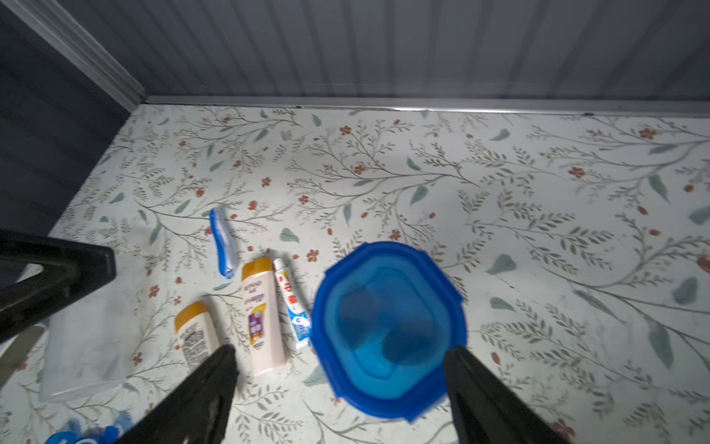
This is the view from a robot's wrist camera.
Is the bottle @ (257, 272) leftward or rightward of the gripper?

Left, I think.

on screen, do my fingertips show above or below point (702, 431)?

The fingertips appear above point (702, 431) in the frame.

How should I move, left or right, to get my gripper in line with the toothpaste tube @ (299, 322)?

Going by the photo, left.

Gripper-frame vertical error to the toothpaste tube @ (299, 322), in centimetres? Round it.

You'd move 14 centimetres down.

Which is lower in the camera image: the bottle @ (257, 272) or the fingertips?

The fingertips are lower in the camera image.

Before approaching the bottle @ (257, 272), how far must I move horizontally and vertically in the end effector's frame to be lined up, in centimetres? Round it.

It's 11 centimetres left and 11 centimetres down in the gripper's frame.

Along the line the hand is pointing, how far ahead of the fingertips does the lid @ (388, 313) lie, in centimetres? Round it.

4 centimetres forward.

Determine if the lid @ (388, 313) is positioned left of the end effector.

No.

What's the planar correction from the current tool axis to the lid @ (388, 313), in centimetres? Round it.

The sideways and vertical offset from the gripper's axis to the lid @ (388, 313) is 2 centimetres right and 2 centimetres down.

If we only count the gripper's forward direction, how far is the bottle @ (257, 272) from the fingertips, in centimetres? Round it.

18 centimetres.

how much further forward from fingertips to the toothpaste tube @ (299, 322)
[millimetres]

Something like 144 millimetres.

